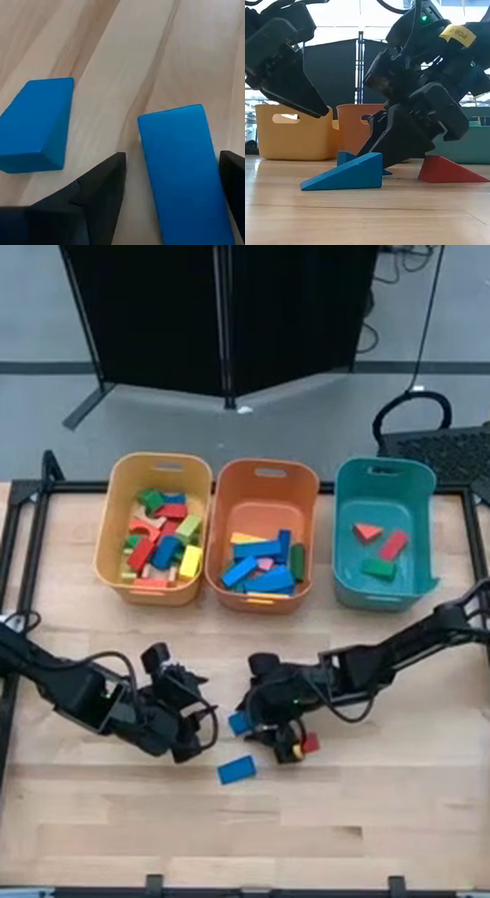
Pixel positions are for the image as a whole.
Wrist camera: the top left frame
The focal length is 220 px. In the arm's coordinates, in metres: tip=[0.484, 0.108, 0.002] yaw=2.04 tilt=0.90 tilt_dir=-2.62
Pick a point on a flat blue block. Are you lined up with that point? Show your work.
Flat blue block: pixel (183, 171)
Going straight down, the gripper lands at: (173, 161)
Error right in the picture ≈ 0.003 m
Error up in the picture ≈ -0.009 m
Picture right, in the arm's axes = (cos(yaw), sin(yaw)) = (cos(2.04), sin(2.04)) = (-0.452, 0.892)
Picture up, in the arm's axes = (-sin(yaw), cos(yaw)) = (-0.892, -0.452)
Move = error right × picture right + error up × picture up = 0.003 × (-0.452, 0.892) + (-0.009) × (-0.892, -0.452) = (0.007, 0.007) m
Goal = tip + move = (0.484, 0.108) + (0.007, 0.007) = (0.491, 0.115) m
Distance to move = √(0.007² + 0.007²) = 0.010 m
Lined up (within 0.02 m)? 0.010 < 0.02, so yes
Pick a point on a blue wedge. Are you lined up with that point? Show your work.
Blue wedge: pixel (28, 126)
Going straight down, the gripper lands at: (173, 161)
Error right in the picture ≈ -0.067 m
Error up in the picture ≈ 0.012 m
Picture right, in the arm's axes = (cos(yaw), sin(yaw)) = (cos(2.04), sin(2.04)) = (-0.452, 0.892)
Picture up, in the arm's axes = (-sin(yaw), cos(yaw)) = (-0.892, -0.452)
Move = error right × picture right + error up × picture up = -0.067 × (-0.452, 0.892) + 0.012 × (-0.892, -0.452) = (0.020, -0.065) m
Goal = tip + move = (0.484, 0.108) + (0.020, -0.065) = (0.504, 0.043) m
Distance to move = √(0.020² + (-0.065)²) = 0.068 m
Lined up (within 0.02 m)? 0.068 ≥ 0.02, so no
